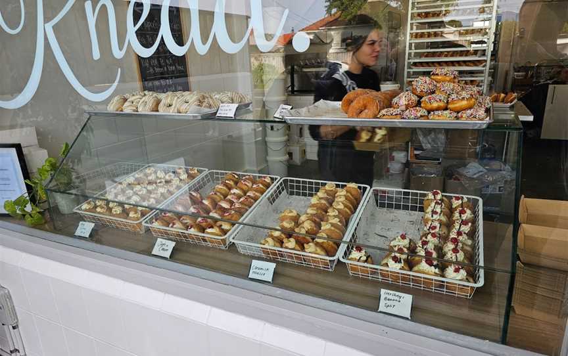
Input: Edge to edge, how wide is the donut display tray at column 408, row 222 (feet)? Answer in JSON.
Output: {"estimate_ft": 1.4}
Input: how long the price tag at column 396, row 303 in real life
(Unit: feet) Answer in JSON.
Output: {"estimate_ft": 0.3}
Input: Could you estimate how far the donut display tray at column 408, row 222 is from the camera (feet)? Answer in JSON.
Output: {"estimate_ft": 5.0}
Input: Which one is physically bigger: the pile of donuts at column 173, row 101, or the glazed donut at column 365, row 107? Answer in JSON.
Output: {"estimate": "pile of donuts"}
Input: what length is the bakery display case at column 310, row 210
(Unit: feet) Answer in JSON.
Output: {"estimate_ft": 5.1}
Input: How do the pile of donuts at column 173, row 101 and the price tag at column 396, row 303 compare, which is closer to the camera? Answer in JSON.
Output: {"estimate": "price tag"}
